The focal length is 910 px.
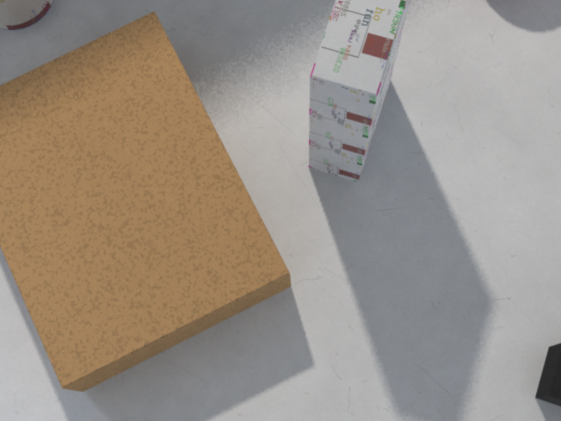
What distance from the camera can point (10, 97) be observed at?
0.644 m

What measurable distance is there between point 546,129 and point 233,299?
0.275m

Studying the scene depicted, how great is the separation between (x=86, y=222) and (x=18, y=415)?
0.504ft

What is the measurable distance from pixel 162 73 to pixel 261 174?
0.354ft

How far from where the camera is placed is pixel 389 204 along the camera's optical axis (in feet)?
2.233

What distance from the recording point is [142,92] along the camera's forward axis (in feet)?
2.108

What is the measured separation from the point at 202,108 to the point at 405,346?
224 mm

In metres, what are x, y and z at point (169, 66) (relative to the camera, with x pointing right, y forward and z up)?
(-0.079, 0.646, 0.103)

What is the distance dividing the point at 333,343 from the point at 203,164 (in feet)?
0.525

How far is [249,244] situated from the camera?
0.615 metres

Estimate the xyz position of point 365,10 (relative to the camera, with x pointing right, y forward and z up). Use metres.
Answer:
(0.048, 0.517, 0.113)

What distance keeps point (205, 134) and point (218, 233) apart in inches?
2.82

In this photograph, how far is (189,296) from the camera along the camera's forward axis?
0.608m

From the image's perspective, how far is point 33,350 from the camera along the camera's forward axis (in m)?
0.662

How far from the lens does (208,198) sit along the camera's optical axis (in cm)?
62.3

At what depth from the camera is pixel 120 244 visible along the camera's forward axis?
0.617m

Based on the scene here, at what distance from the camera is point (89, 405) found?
0.652 metres

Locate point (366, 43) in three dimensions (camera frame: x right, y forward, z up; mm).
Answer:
(48, 512, 94)
